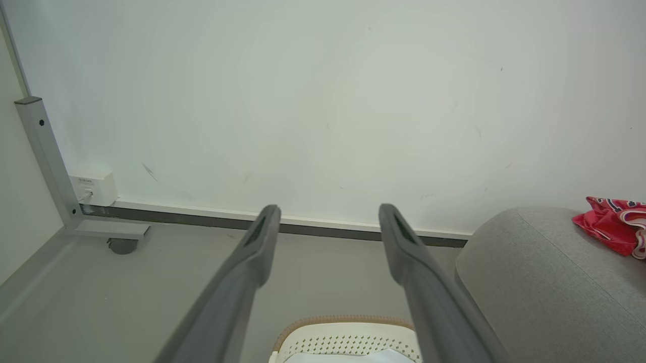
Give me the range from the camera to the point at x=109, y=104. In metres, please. 0.565 m.
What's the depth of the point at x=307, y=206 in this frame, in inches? 30.4 in.
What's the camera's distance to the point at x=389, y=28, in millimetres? 540 mm.
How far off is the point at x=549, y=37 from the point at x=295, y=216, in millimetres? 819 mm.
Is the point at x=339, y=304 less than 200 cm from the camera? Yep.
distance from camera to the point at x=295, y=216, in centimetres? 78.5 cm.
